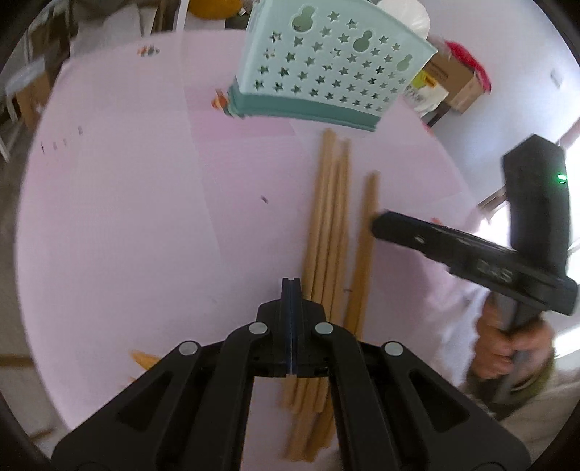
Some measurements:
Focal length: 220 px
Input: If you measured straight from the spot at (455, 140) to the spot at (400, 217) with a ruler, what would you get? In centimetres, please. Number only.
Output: 167.7
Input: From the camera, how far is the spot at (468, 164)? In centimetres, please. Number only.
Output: 119.4
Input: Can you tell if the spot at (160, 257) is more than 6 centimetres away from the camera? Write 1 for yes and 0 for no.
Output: 1
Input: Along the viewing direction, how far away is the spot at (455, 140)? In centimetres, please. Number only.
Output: 120.0
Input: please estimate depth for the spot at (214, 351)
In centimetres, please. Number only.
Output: 6.6
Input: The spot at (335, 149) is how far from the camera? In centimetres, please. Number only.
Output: 20.1
